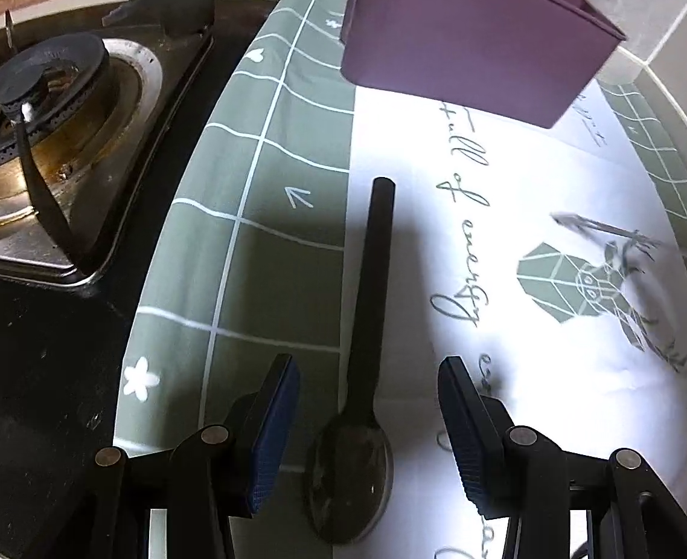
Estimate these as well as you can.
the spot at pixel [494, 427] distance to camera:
0.080 meters
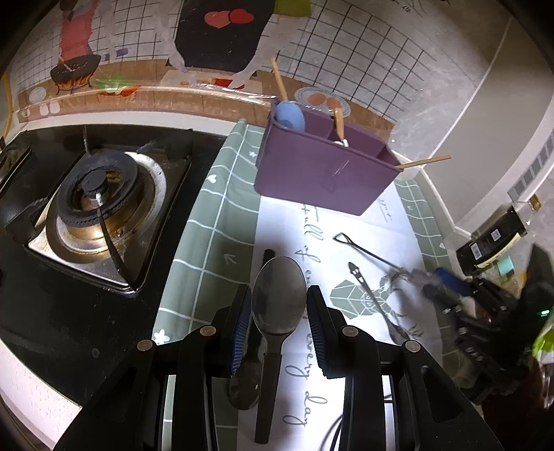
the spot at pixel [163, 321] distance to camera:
0.146 meters
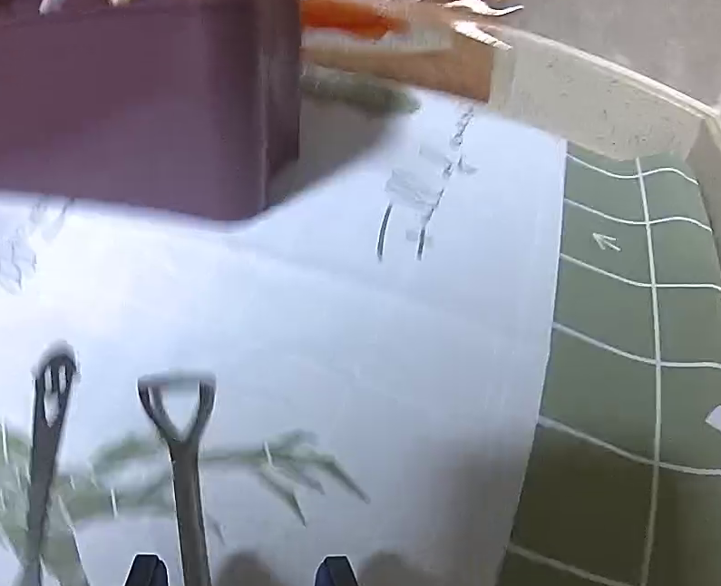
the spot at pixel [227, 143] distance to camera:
0.210 meters
